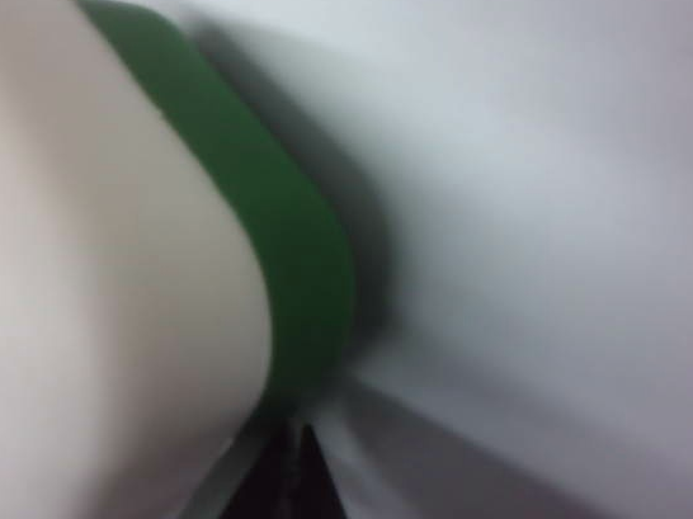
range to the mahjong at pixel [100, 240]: 7.3 centimetres.
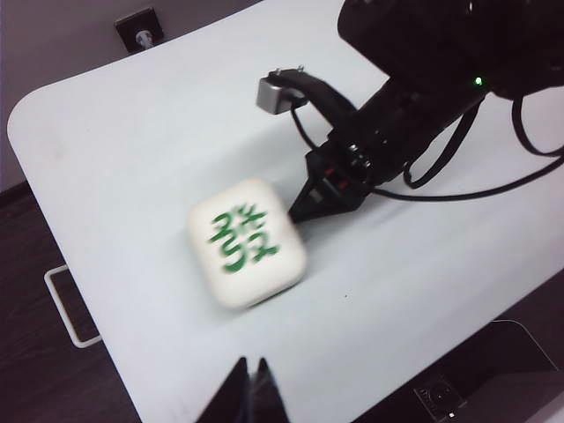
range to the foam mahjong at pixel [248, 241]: 33.6 centimetres.
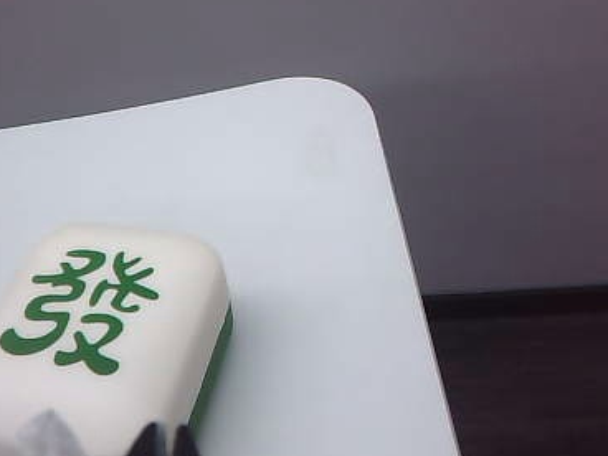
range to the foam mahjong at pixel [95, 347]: 26.5 centimetres.
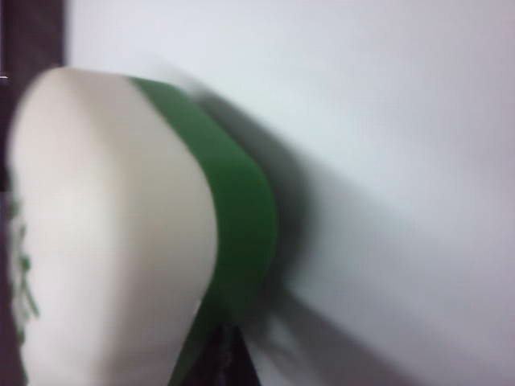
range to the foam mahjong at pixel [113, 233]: 7.3 centimetres.
